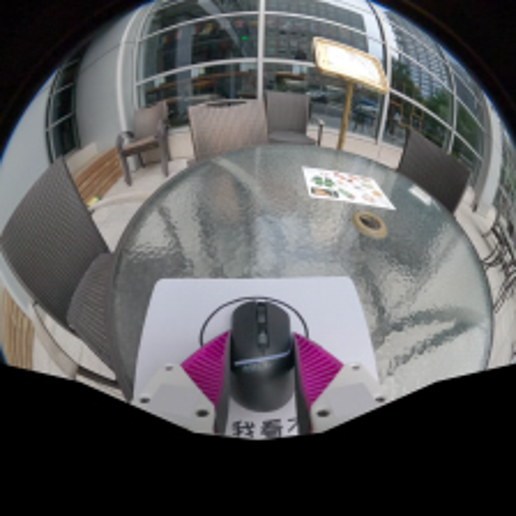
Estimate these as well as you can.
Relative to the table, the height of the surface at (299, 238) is 0.000 m.
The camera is 0.215 m above the table.
